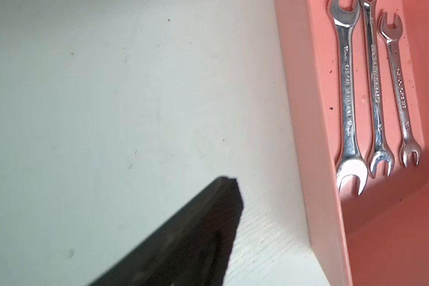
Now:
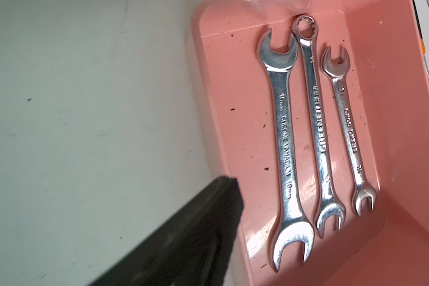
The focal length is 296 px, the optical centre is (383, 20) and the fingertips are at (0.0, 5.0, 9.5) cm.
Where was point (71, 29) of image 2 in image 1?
out of view
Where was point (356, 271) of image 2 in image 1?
[402, 214]
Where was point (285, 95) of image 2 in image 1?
[348, 48]
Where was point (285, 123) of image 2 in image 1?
[348, 72]
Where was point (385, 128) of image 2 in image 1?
out of view
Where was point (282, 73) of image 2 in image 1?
[347, 28]
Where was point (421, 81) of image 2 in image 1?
out of view
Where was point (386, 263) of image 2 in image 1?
out of view
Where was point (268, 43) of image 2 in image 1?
[337, 2]
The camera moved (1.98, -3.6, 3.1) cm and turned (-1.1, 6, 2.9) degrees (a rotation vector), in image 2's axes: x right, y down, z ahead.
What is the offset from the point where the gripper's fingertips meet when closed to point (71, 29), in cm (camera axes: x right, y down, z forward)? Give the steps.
Match in image 1: out of view, so can't triangulate
Estimated depth ≈ 17.1 cm
Right of the camera = (x − centre x) × depth / focal length = (71 − 383) × 17.1 / 296 = -18.0 cm
Down from the camera = (y − centre y) × depth / focal length = (29 − 20) × 17.1 / 296 = 0.5 cm
From the fingertips = (right, down, depth) − fingertips = (-18.0, 0.5, 17.1) − (0.0, 5.0, 9.5) = (-18.0, -4.5, 7.6) cm
Between the fingers? no
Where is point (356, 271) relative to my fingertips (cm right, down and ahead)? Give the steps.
Match in image 1: (402, 214)
Lens distortion: small
Corrected for the turn = (402, 214) rotated by (1.1, -6, -2.9) degrees = (380, 205)
Parallax in y = 205 − 271 = -66 px
Pixels from centre = 205 − 20 = 185 px
Depth = (focal length × move down − pixels from centre × move ahead) / parallax = (296 × (-3.6) − 185 × 3.1) / (-66) = (-1065.6 − 573.5) / (-66) = -1639.1 / (-66) = 24.8 cm
Right of the camera ≈ -2.3 cm
Down from the camera ≈ 19.8 cm
From the fingertips = (right, down, depth) − fingertips = (-2.3, 19.8, 24.8) − (0.0, 5.0, 9.5) = (-2.3, 14.8, 15.3) cm
Between the fingers? no
